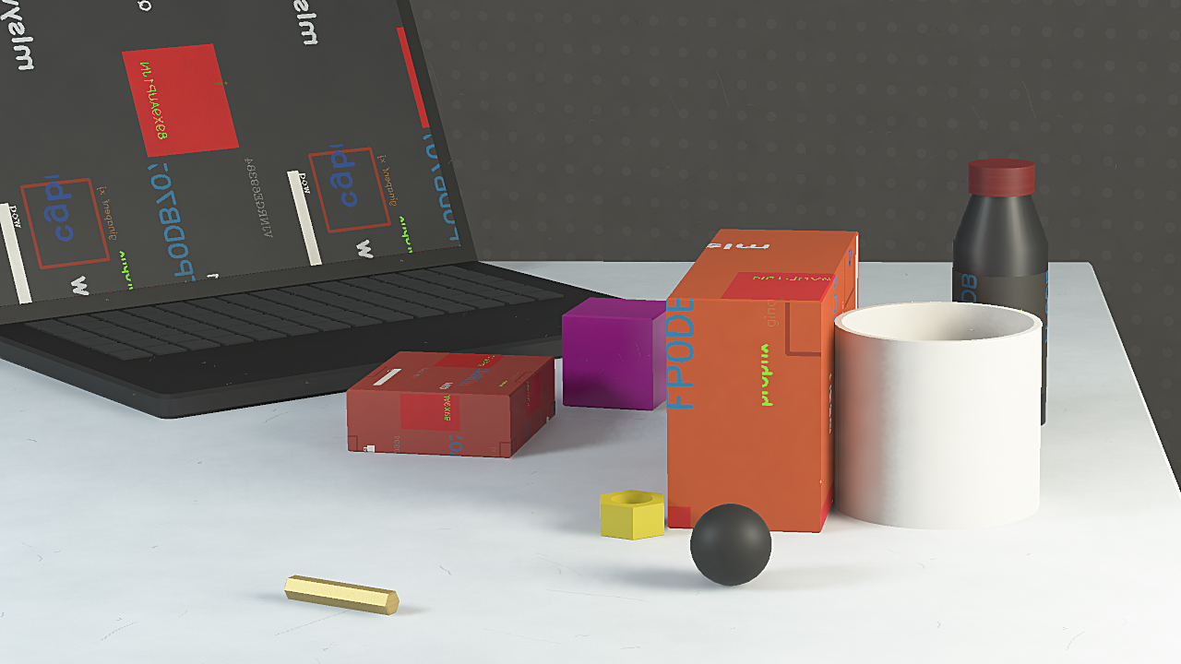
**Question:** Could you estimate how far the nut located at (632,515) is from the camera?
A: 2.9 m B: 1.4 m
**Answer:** B: 1.4 m

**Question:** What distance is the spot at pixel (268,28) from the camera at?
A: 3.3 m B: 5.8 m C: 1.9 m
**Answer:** C: 1.9 m

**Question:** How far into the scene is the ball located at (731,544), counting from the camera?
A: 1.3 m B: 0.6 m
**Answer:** A: 1.3 m

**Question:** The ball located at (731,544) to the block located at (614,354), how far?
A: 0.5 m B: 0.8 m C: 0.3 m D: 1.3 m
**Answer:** C: 0.3 m

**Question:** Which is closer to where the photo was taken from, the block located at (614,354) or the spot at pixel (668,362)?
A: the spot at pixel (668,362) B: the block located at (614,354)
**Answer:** A: the spot at pixel (668,362)

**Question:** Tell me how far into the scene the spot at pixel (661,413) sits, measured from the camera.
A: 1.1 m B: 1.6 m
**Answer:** B: 1.6 m

